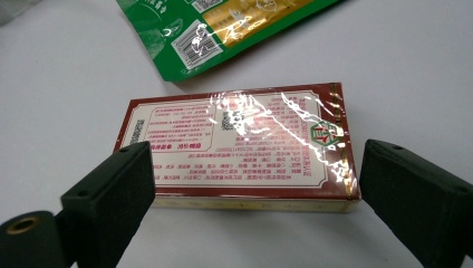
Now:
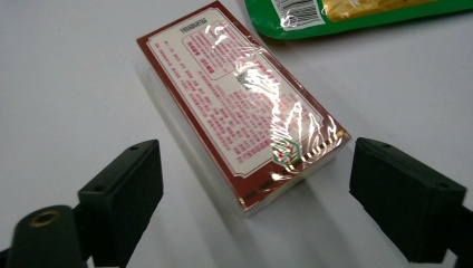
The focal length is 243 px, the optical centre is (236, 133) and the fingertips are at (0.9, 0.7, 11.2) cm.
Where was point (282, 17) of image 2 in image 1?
[184, 58]
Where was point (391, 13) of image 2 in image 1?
[278, 23]
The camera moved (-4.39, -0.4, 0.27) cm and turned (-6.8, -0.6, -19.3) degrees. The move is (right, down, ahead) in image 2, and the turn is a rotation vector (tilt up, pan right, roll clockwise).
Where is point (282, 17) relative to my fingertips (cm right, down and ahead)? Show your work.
Match in image 1: (184, 58)
Lens distortion: small
Without the rotation = (184, 58) rotated by (6.8, 0.6, 19.3) degrees = (218, 12)
Disparity in x = 218 - 282 = -64 px
Pixels from centre = 218 - 236 = -18 px
Depth = (focal length * move right - pixels from centre * move ahead) / disparity = (243 * (-4.39) - (-18) * 0.27) / (-64) = (-1066.77 - (-4.86)) / (-64) = -1061.91 / (-64) = 16.6 cm
Right of the camera = (x - centre x) * depth / focal length = (282 - 236) * 16.6 / 243 = 3.1 cm
Down from the camera = (y - centre y) * depth / focal length = (17 - 133) * 16.6 / 243 = -7.9 cm
From the fingertips = (right, down, depth) - fingertips = (3.1, -7.9, 16.6) - (0.9, 0.7, 11.2) = (2.2, -8.6, 5.4) cm
Between the fingers? no
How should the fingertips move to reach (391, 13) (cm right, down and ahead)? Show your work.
Match in image 1: (278, 23)
Lens distortion: small
Without the rotation = (278, 23) rotated by (6.8, 0.6, 19.3) degrees = (324, 9)
Disparity in x = 324 - 391 = -67 px
Pixels from centre = 324 - 236 = 88 px
Depth = (focal length * move right - pixels from centre * move ahead) / disparity = (243 * (-4.39) - 88 * 0.27) / (-67) = (-1066.77 - 23.76) / (-67) = -1090.53 / (-67) = 16.3 cm
Right of the camera = (x - centre x) * depth / focal length = (391 - 236) * 16.3 / 243 = 10.4 cm
Down from the camera = (y - centre y) * depth / focal length = (13 - 133) * 16.3 / 243 = -8.0 cm
From the fingertips = (right, down, depth) - fingertips = (10.4, -8.0, 16.3) - (0.9, 0.7, 11.2) = (9.5, -8.7, 5.1) cm
Between the fingers? no
